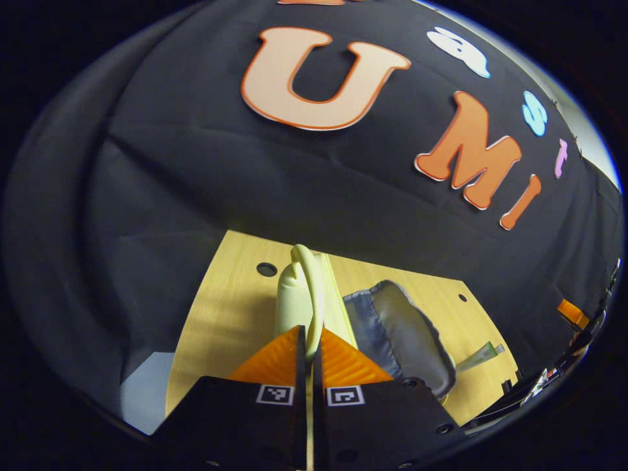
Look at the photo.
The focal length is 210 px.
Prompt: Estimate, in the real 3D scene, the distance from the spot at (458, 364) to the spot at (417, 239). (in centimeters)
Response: About 51.2 cm.

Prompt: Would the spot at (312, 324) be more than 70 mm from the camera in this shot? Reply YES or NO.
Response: YES.

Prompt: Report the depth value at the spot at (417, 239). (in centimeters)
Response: About 66.5 cm.

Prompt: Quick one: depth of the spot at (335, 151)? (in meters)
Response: About 0.449 m.

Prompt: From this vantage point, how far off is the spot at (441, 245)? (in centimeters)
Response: About 69.0 cm.

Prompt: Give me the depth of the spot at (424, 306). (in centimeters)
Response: About 62.9 cm.

